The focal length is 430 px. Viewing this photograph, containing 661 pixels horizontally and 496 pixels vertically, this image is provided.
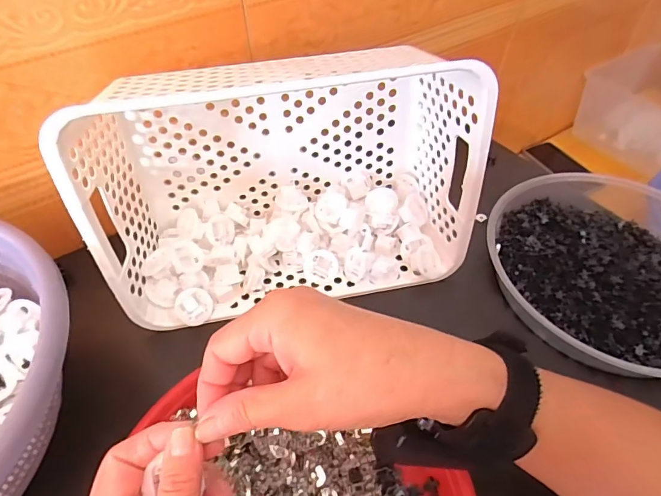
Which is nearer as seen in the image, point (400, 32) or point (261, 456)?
point (261, 456)

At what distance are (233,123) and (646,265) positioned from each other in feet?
1.327

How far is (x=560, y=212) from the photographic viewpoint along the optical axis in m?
0.434

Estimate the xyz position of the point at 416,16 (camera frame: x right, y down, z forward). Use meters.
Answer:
(0.110, -0.296, 0.548)

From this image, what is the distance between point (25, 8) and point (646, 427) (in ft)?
1.620

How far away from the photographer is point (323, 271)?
418 mm

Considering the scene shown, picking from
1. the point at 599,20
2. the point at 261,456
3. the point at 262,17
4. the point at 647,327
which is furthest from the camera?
the point at 599,20

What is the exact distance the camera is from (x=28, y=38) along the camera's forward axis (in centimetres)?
33.4

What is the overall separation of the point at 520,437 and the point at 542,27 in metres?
0.768

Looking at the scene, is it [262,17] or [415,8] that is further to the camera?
[415,8]

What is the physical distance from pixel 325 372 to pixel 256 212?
30.2cm

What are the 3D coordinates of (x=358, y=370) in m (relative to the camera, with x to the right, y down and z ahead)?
(0.012, 0.054, 0.189)

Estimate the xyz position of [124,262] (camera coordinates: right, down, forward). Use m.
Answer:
(-0.173, 0.012, 0.360)

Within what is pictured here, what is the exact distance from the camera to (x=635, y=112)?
96.8cm

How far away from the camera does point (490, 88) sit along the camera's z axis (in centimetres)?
30.3

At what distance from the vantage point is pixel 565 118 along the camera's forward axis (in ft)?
3.192

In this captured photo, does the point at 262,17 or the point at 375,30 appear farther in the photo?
the point at 375,30

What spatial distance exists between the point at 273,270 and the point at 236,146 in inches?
4.92

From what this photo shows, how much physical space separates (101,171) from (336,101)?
0.698 ft

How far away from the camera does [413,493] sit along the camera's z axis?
0.297 metres

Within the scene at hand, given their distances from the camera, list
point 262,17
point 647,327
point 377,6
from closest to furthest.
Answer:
1. point 647,327
2. point 262,17
3. point 377,6

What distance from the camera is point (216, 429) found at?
214 mm

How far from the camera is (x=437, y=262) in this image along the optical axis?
421 millimetres
